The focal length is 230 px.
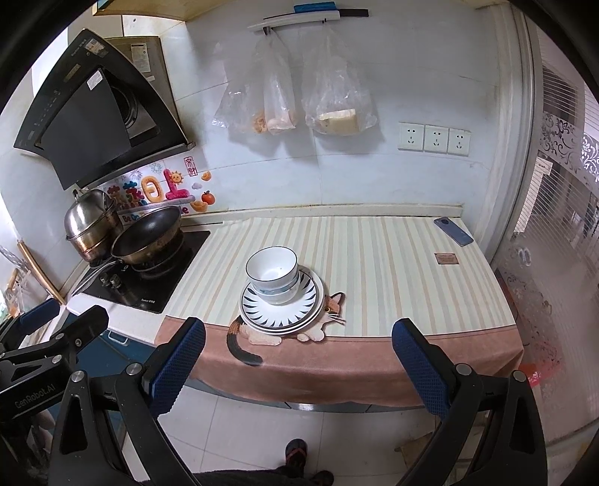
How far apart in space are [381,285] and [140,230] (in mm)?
877

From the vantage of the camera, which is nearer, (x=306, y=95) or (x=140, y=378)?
(x=140, y=378)

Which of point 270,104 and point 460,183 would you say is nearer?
point 270,104

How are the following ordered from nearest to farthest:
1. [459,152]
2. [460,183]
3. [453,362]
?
1. [453,362]
2. [459,152]
3. [460,183]

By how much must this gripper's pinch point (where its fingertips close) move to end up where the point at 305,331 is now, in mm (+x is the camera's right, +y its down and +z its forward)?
(11, 129, 365)

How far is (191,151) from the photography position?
69.4cm

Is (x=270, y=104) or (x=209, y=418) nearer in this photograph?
(x=270, y=104)

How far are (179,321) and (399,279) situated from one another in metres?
0.60

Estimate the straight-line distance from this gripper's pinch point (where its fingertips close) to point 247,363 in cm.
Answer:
39.0

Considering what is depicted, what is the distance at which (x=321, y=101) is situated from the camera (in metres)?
0.50

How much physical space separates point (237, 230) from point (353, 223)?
417 mm

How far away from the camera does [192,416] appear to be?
3.107ft

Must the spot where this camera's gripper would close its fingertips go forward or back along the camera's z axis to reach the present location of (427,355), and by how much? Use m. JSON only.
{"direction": "back", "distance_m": 0.051}

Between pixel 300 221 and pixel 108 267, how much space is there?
80.4 cm

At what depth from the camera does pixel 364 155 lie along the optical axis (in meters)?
0.65

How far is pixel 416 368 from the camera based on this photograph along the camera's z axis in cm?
8.4

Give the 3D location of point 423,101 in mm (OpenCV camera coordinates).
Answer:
(357, -449, 493)

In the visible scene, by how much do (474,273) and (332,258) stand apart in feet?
1.43

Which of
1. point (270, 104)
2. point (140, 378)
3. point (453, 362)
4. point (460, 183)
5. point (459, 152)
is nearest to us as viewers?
point (140, 378)

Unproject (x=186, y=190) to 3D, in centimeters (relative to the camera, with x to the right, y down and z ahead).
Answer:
(-44.9, -25.8, 81.1)

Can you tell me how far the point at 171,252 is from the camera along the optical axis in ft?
2.25

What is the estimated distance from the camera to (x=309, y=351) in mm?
457

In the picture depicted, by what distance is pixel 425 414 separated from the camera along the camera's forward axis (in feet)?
2.67

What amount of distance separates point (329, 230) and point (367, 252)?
0.525ft

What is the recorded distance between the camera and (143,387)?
2.42 inches

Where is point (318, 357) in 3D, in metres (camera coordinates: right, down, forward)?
(0.037, 0.209, 0.445)

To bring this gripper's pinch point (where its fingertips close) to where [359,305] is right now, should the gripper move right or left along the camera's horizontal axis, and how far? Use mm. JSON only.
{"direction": "right", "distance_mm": 139}
